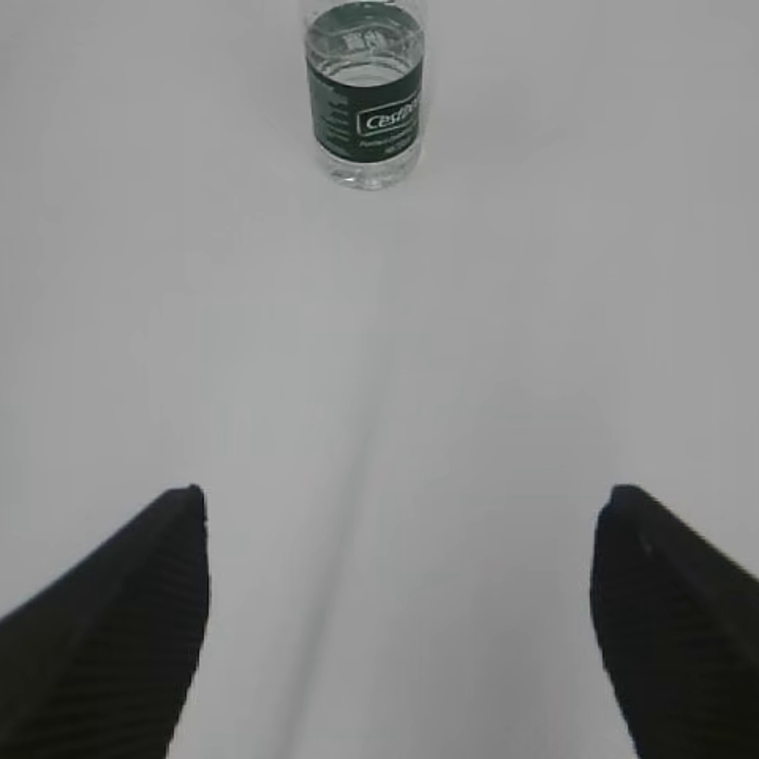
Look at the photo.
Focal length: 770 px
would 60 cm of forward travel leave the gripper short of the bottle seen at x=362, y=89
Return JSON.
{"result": false}
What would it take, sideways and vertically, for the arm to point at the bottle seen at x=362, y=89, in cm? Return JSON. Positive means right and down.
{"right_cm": -1.1, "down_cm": -3.2}
